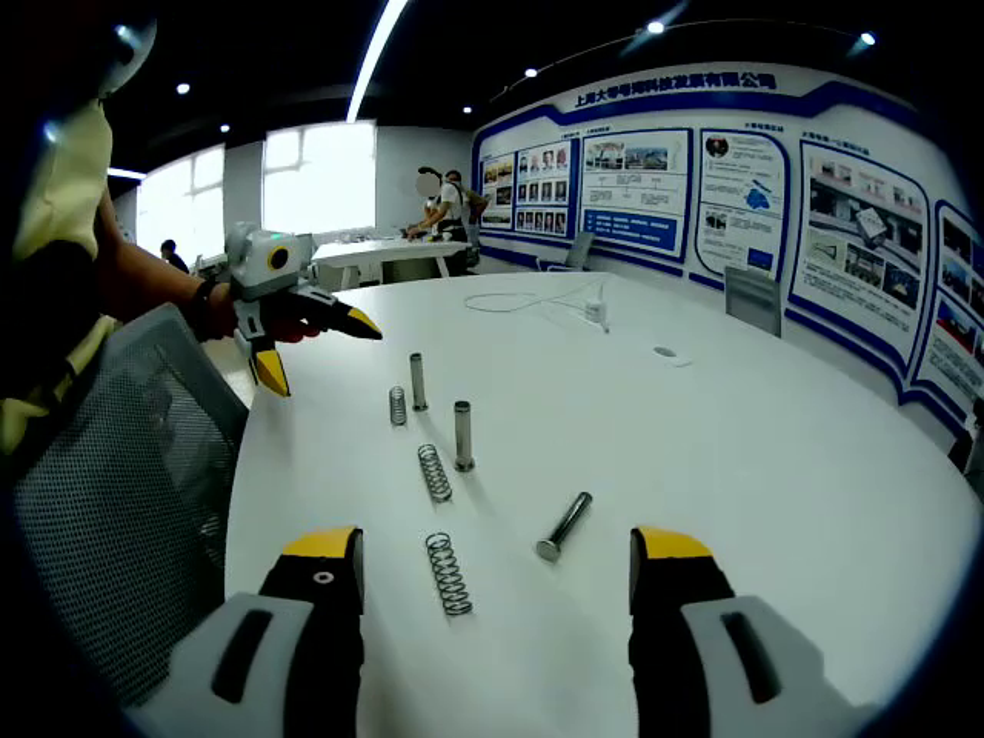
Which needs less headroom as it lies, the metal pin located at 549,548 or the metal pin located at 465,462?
It's the metal pin located at 549,548.
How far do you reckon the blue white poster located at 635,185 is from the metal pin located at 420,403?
About 2669 millimetres.
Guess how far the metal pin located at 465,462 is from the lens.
Approximately 244 millimetres.
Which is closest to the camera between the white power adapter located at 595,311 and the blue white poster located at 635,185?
It looks like the white power adapter is nearer.
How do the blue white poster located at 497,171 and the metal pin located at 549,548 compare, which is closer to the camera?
That would be the metal pin.
